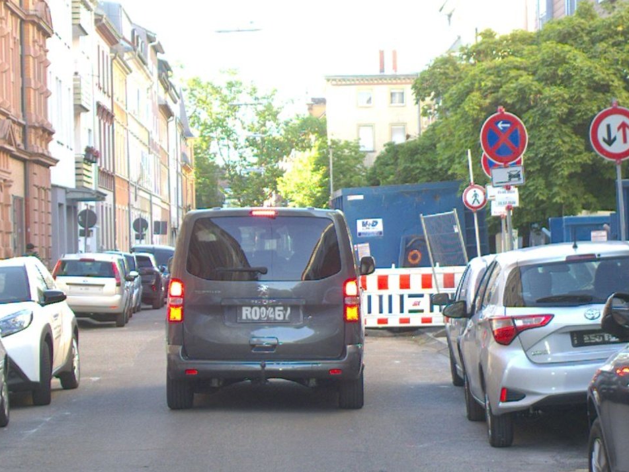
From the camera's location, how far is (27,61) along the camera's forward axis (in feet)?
194

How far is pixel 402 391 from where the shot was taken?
938 inches

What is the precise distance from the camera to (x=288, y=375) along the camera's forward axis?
2024 centimetres

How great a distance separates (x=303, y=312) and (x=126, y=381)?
6574 millimetres

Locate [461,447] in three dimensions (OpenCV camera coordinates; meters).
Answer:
(1.15, 1.63, 17.58)

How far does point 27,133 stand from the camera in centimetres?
5538

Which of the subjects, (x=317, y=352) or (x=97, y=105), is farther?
(x=97, y=105)

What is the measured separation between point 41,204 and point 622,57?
27100 mm

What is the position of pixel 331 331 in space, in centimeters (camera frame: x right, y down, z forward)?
(16, 85, 2043)

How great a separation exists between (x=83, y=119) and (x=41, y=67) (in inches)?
487

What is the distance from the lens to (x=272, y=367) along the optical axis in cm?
2030

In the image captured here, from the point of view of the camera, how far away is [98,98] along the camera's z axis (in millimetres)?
78508

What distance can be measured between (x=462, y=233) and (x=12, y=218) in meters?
17.3

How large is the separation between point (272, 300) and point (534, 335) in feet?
12.6

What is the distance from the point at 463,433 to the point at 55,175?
44.2m

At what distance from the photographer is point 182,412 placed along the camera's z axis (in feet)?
68.8

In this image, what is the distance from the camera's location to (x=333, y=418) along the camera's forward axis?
20018 millimetres

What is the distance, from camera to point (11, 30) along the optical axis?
54845 millimetres

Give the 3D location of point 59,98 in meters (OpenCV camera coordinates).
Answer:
(-7.19, -3.83, 63.90)

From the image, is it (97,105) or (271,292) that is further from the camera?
(97,105)
